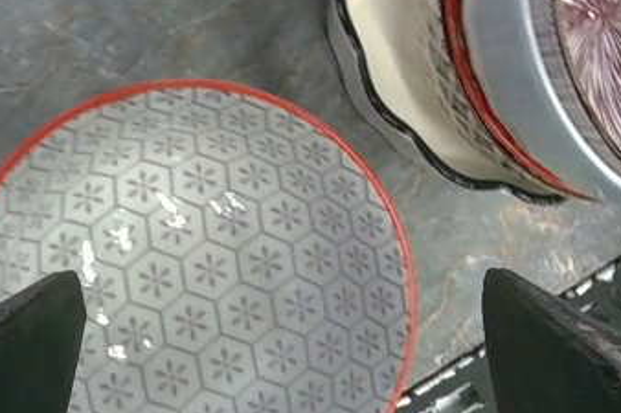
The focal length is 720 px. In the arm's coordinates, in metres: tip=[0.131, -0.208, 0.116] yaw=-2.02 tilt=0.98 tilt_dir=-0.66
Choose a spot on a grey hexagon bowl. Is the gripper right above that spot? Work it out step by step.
Grey hexagon bowl: pixel (232, 241)
Going straight down, the gripper lands at: (210, 274)
Offset right in the image ≈ 0.007 m
Offset up in the image ≈ 0.010 m
Image right, in the arm's axes = (cos(yaw), sin(yaw)) = (cos(-2.02), sin(-2.02)) = (-0.434, -0.901)
Image up, in the arm's axes = (-sin(yaw), cos(yaw)) = (0.901, -0.434)
Move = offset right · image right + offset up · image up = 0.007 · (-0.434, -0.901) + 0.010 · (0.901, -0.434) = (0.006, -0.011) m
New position = tip + move = (0.131, -0.208) + (0.006, -0.011) = (0.137, -0.219) m
Length of the move = √(0.006² + (-0.011)²) = 0.013 m
Lined up (within 0.02 m)? 0.013 < 0.02, so yes
